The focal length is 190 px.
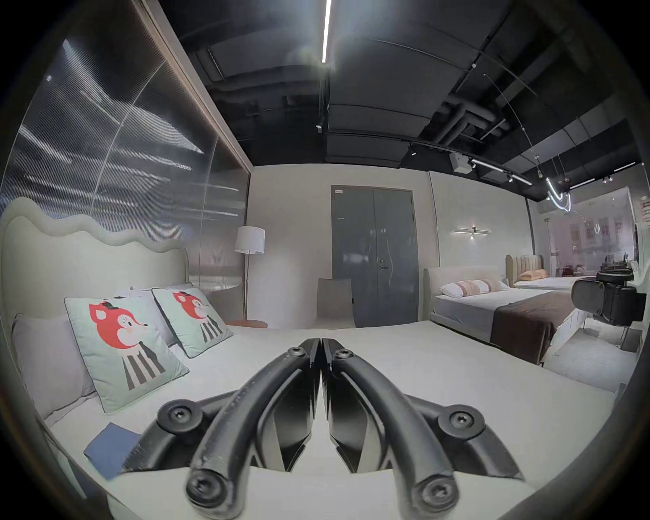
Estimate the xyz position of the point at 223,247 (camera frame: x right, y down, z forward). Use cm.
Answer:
(-126.5, -14.7, 216.9)

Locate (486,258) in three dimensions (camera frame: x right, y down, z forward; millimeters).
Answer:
(3239, -28, 3003)

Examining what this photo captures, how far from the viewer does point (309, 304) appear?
283.2 cm

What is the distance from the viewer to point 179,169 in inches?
48.13

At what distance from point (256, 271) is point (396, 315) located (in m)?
2.345

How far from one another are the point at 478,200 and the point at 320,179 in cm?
331.8

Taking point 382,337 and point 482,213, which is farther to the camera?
point 482,213

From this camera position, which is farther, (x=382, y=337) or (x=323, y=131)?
(x=323, y=131)

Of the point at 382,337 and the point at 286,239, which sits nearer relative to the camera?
the point at 382,337

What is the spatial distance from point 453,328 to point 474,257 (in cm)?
174.1

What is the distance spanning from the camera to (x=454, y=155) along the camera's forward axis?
9.953 ft

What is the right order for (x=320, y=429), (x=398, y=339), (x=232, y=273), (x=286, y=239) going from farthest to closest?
1. (x=286, y=239)
2. (x=232, y=273)
3. (x=398, y=339)
4. (x=320, y=429)

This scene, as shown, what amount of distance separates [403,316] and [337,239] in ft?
5.485

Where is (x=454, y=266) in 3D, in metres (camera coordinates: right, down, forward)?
(2.311, 0.133, 2.970)

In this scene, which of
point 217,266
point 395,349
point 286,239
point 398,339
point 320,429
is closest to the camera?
point 320,429

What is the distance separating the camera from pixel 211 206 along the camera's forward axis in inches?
73.05

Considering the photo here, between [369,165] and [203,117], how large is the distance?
266.2cm

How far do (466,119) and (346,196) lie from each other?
2717 mm

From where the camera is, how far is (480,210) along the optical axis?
10.097ft

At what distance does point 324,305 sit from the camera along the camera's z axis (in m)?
2.002

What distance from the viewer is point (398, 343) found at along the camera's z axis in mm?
958

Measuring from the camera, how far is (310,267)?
289.4 centimetres

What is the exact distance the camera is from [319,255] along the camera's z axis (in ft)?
9.584
